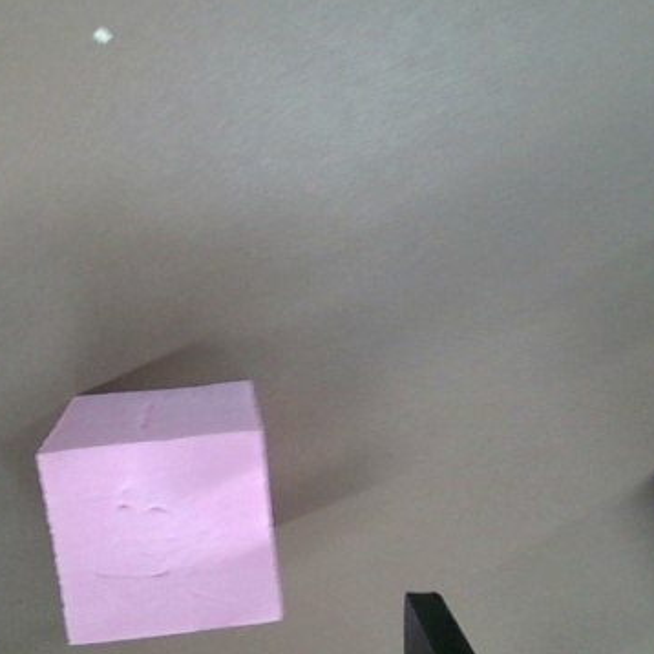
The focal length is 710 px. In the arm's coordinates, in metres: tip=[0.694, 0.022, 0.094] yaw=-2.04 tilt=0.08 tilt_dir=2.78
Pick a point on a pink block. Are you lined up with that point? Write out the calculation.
Pink block: pixel (152, 475)
Going straight down, the gripper lands at: (203, 531)
Error right in the picture ~ -0.014 m
Error up in the picture ~ 0.017 m
Picture right, in the arm's axes = (cos(yaw), sin(yaw)) = (cos(-2.04), sin(-2.04)) = (-0.452, -0.892)
Picture up, in the arm's axes = (-sin(yaw), cos(yaw)) = (0.892, -0.452)
Move = error right * picture right + error up * picture up = -0.014 * (-0.452, -0.892) + 0.017 * (0.892, -0.452) = (0.021, 0.005) m
Goal = tip + move = (0.694, 0.022) + (0.021, 0.005) = (0.715, 0.027) m
Distance to move = sqrt(0.021**2 + 0.005**2) = 0.022 m
Lined up (within 0.02 m)? 0.022 >= 0.02, so no
